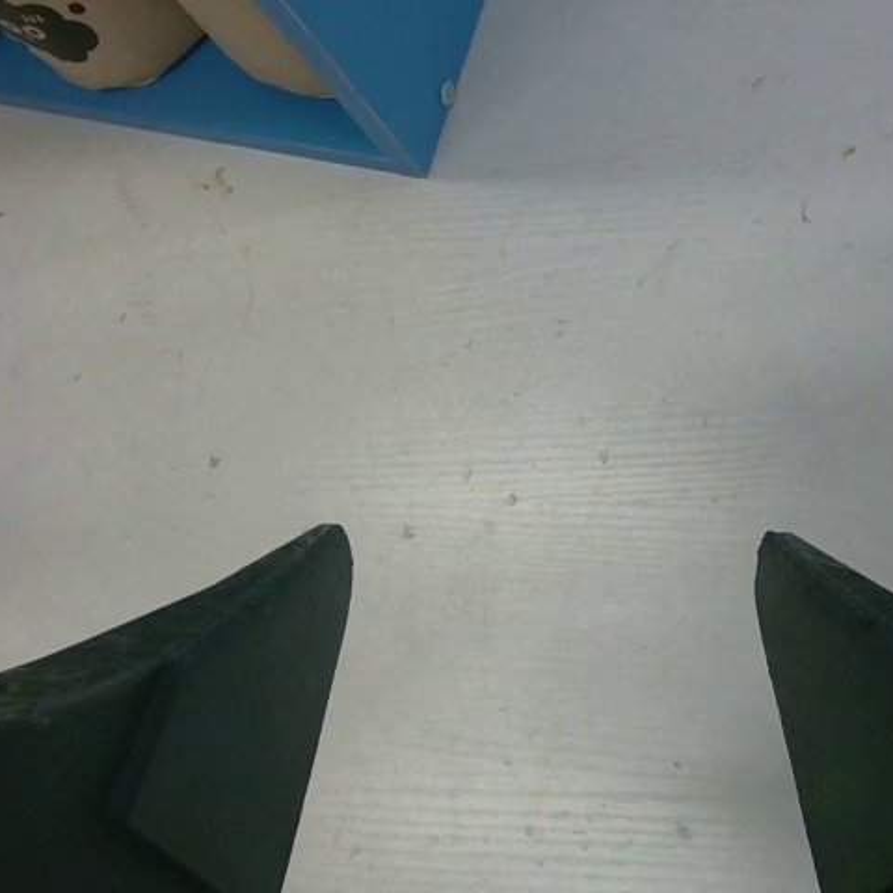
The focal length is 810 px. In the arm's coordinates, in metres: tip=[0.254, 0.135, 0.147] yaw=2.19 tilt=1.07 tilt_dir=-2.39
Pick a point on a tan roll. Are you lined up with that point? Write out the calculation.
Tan roll: pixel (110, 41)
Spot straight below the gripper: (653, 566)
Error right in the picture ≈ -0.217 m
Error up in the picture ≈ 0.216 m
Picture right, in the arm's axes = (cos(yaw), sin(yaw)) = (cos(2.19), sin(2.19)) = (-0.580, 0.814)
Picture up, in the arm's axes = (-sin(yaw), cos(yaw)) = (-0.814, -0.580)
Move = error right * picture right + error up * picture up = -0.217 * (-0.580, 0.814) + 0.216 * (-0.814, -0.580) = (-0.050, -0.302) m
New position = tip + move = (0.254, 0.135) + (-0.050, -0.302) = (0.204, -0.167) m
Length of the move = sqrt((-0.050)^2 + (-0.302)^2) = 0.306 m
Lined up (within 0.02 m)? 0.306 >= 0.02, so no
